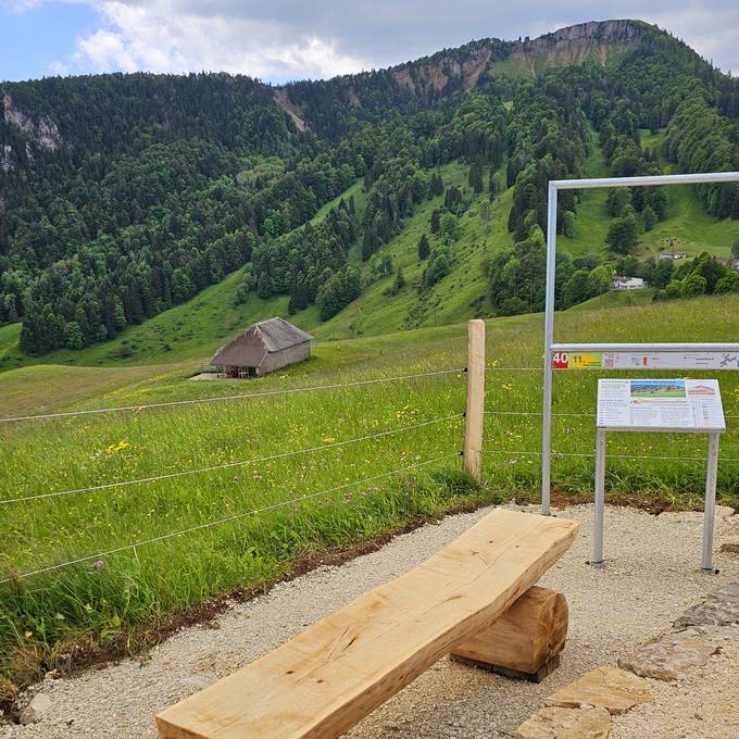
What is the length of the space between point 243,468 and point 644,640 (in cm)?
477

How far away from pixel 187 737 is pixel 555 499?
5763mm

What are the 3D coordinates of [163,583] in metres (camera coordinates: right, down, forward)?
(-1.55, 1.60, 5.32)

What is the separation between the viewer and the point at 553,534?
4676mm

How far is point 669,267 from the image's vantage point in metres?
8.27

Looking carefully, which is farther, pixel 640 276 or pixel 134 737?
pixel 640 276

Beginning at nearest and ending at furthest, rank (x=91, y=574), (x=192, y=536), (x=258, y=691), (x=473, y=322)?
1. (x=258, y=691)
2. (x=91, y=574)
3. (x=192, y=536)
4. (x=473, y=322)

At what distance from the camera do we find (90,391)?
6166 centimetres

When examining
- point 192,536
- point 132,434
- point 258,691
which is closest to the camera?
point 258,691

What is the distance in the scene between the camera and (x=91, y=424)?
524 inches

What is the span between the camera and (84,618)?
16.3 feet

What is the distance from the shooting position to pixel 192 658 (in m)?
4.68

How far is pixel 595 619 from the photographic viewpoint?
200 inches

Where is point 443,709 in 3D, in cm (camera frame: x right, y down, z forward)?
(41, 187, 390)

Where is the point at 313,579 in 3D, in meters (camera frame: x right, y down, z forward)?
(-0.46, 1.73, 5.84)

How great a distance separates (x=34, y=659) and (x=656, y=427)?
4683 millimetres

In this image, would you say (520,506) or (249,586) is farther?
(520,506)

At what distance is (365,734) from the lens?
3703 mm

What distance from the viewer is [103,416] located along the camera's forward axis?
50.5 feet

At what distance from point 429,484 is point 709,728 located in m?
4.41

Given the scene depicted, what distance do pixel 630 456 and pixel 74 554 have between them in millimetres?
5657

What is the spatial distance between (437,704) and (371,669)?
3.84ft

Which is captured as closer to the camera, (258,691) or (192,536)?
(258,691)
